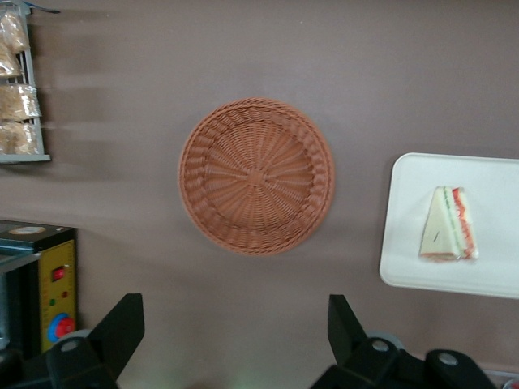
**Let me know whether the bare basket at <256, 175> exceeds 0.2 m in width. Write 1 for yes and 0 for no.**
1

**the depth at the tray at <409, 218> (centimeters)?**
61.5 cm or so.

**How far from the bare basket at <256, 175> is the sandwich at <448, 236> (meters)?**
About 0.380 m, straight-line.

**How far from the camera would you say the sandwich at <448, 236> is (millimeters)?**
Roughly 583 mm from the viewpoint.

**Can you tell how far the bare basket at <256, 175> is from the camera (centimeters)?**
It's 62.3 cm away.

